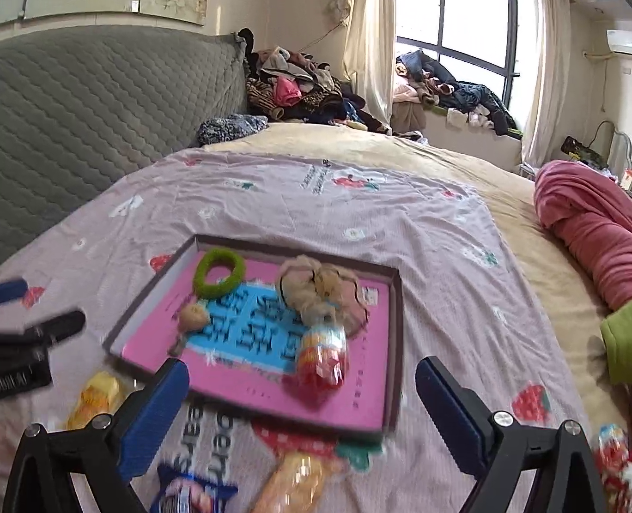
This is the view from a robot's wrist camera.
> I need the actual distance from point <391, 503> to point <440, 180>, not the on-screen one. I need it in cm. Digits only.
84.3
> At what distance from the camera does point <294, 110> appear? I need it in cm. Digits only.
159.1
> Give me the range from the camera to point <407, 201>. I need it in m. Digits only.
0.619
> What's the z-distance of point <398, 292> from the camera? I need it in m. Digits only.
0.344
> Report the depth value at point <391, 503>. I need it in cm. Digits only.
15.7
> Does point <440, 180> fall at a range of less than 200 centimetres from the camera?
Yes.
